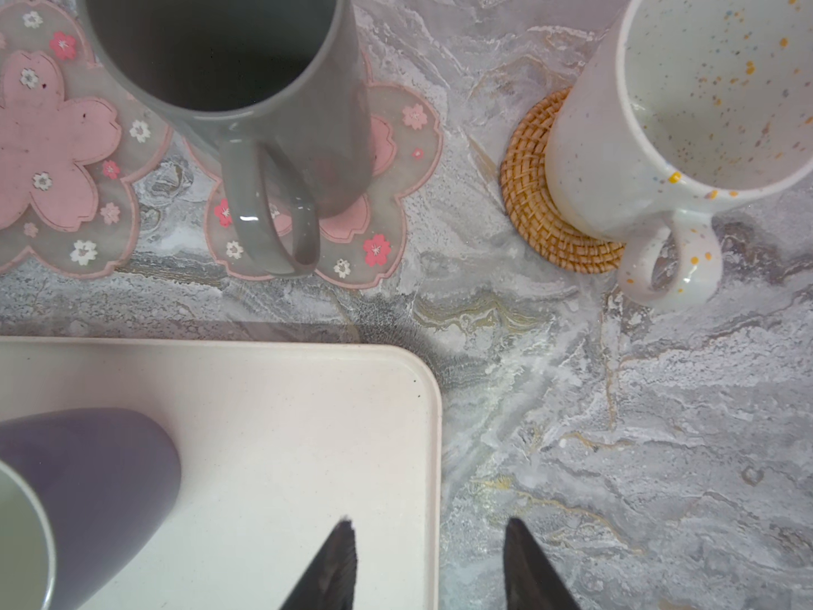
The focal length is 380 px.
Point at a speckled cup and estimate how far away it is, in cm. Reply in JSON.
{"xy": [701, 115], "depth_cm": 19.9}
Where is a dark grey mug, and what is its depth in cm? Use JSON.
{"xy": [266, 108], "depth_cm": 11.5}
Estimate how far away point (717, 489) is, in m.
0.240
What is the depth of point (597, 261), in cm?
23.1
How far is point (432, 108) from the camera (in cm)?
23.2
